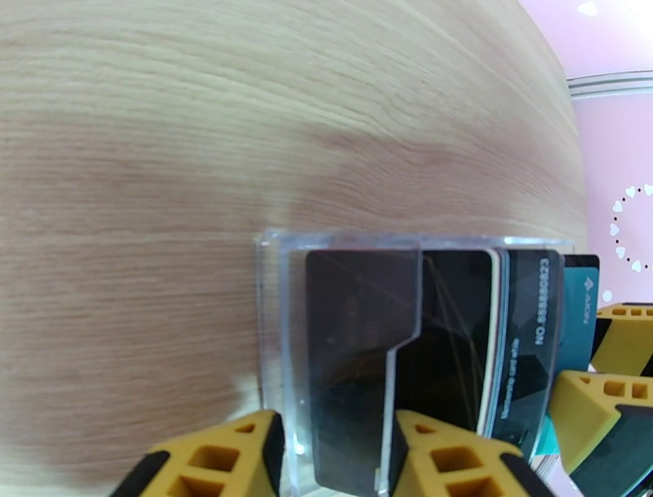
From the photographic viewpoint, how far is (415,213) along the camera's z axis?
0.478 feet

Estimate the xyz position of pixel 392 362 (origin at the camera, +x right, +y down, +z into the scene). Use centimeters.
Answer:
(1.6, 2.7, 8.2)

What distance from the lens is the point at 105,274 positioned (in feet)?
0.24

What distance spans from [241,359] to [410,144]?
0.11m

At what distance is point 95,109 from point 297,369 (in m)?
0.10

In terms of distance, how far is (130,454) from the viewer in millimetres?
74

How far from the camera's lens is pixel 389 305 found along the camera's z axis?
0.08m

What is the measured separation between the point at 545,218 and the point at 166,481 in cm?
33.6

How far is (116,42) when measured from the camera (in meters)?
0.07

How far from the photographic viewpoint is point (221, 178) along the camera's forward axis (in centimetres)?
9.3

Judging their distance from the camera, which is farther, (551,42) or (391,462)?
(551,42)

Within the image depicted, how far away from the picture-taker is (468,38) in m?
0.19

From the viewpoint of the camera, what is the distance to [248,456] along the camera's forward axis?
0.211ft

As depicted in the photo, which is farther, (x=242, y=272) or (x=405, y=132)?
(x=405, y=132)

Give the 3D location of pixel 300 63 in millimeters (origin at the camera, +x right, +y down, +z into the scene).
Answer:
(-10, -68, 108)

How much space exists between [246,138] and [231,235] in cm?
3.0

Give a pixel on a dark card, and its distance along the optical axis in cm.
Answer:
[351, 343], 8.6 cm

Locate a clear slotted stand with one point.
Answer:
(273, 328)

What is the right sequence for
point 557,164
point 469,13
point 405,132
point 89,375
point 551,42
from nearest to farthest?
point 89,375
point 405,132
point 469,13
point 557,164
point 551,42
